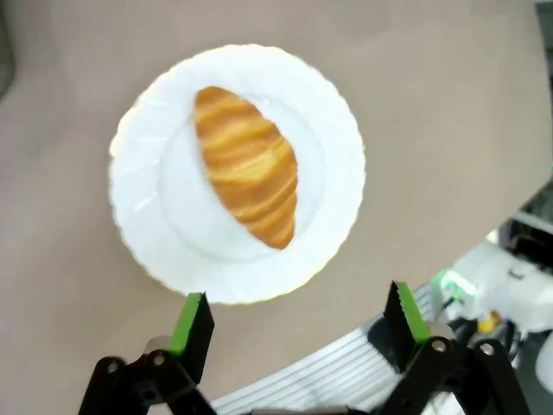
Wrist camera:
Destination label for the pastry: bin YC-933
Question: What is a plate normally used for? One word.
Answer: Serving

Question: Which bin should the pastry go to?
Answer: Bin YC-933

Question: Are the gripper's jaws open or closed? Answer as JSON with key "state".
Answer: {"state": "open"}

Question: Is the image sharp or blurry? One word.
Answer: Blurry

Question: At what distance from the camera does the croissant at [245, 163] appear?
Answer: 221 millimetres

